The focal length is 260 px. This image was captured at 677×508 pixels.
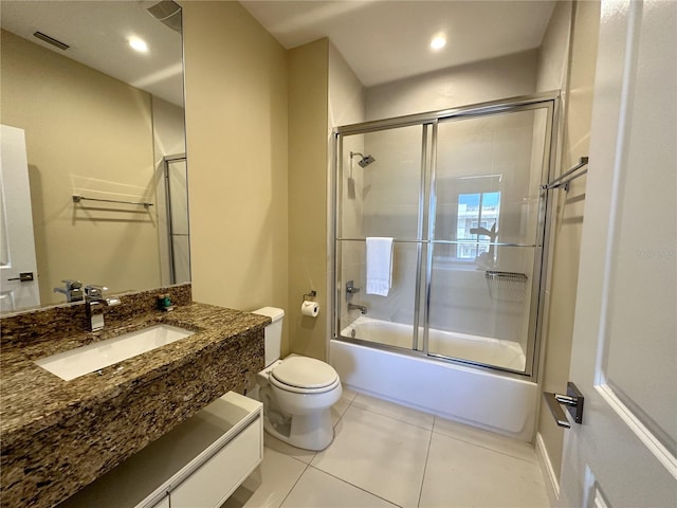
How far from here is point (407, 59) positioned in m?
2.14

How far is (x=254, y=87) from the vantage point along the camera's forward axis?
5.80ft

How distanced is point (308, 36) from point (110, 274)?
1.98 m

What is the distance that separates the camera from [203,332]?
3.36ft

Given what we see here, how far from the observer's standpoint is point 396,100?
98.2 inches

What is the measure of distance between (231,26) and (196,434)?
2.17 meters

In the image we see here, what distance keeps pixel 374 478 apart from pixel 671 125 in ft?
5.56

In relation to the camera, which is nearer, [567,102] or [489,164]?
[567,102]

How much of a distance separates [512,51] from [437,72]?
556mm

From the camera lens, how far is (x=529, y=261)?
185 cm

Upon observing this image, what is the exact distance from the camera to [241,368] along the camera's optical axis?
3.50 feet

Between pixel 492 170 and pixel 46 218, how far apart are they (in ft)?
8.78

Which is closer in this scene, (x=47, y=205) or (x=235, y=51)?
(x=47, y=205)

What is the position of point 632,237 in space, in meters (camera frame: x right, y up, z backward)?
(0.49, 0.03, -0.43)

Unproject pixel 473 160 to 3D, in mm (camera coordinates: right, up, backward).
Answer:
(1142, 793, -2209)

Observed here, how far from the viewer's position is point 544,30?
179cm

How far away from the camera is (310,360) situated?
1.71 meters

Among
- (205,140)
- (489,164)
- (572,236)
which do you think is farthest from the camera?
(489,164)

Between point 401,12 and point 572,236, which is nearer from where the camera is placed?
point 572,236

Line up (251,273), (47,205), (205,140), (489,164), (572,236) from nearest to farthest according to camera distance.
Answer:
(47,205), (572,236), (205,140), (251,273), (489,164)

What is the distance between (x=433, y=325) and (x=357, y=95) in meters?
2.24

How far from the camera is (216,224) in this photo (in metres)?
1.56

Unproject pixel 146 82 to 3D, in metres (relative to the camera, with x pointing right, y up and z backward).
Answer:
(-0.90, 0.81, -1.22)
